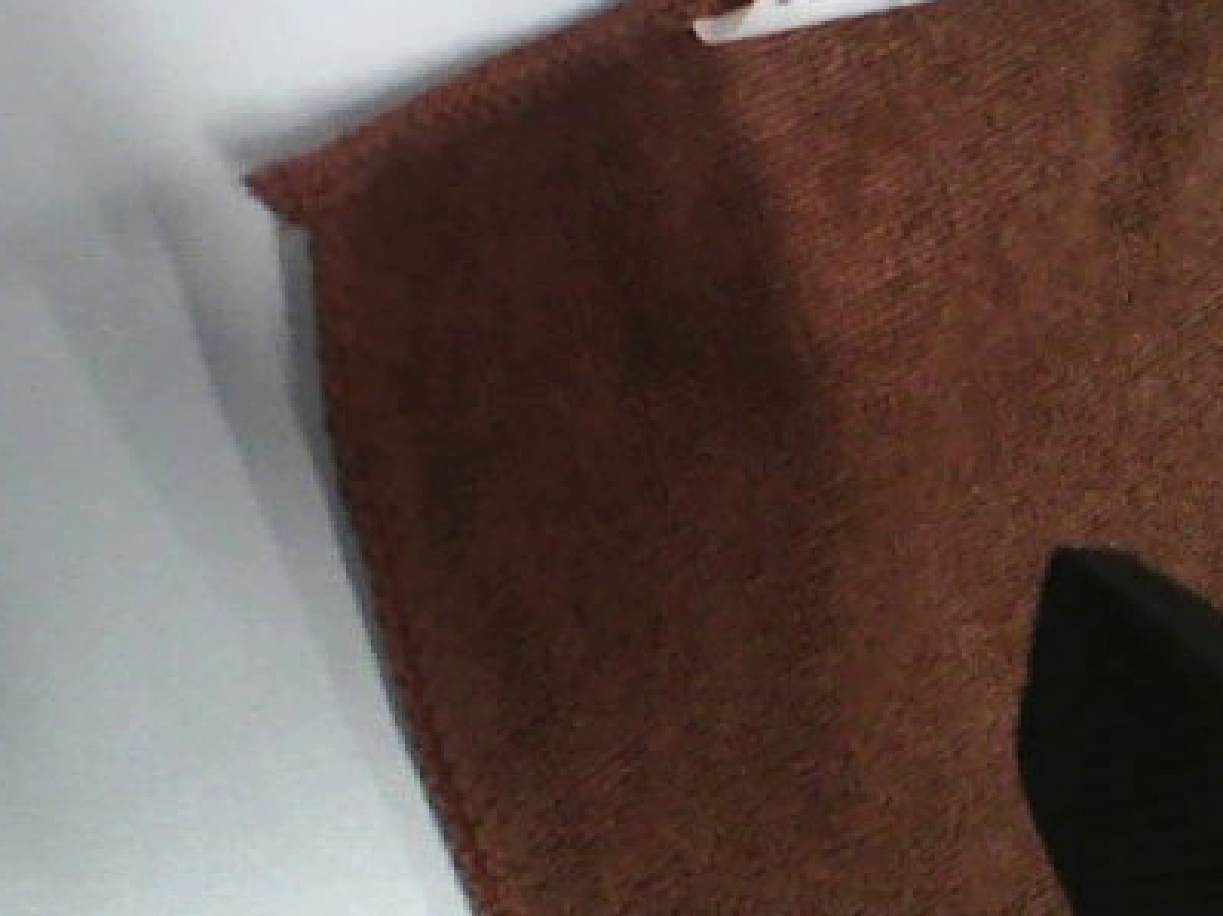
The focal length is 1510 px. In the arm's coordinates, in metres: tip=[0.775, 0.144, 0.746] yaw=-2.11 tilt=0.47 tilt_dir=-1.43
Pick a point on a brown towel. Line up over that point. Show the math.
Brown towel: pixel (737, 363)
Spot straight below the gripper: (400, 589)
Error right in the image ~ 0.036 m
Error up in the image ~ 0.019 m
Image right, in the arm's axes = (cos(yaw), sin(yaw)) = (cos(-2.11), sin(-2.11)) = (-0.513, -0.858)
Image up, in the arm's axes = (-sin(yaw), cos(yaw)) = (0.858, -0.513)
Move = error right * image right + error up * image up = 0.036 * (-0.513, -0.858) + 0.019 * (0.858, -0.513) = (-0.002, -0.041) m
Goal = tip + move = (0.775, 0.144) + (-0.002, -0.041) = (0.773, 0.103) m
Distance to move = sqrt((-0.002)**2 + (-0.041)**2) = 0.041 m
Already lined up (within 0.02 m)? 0.041 >= 0.02, so no
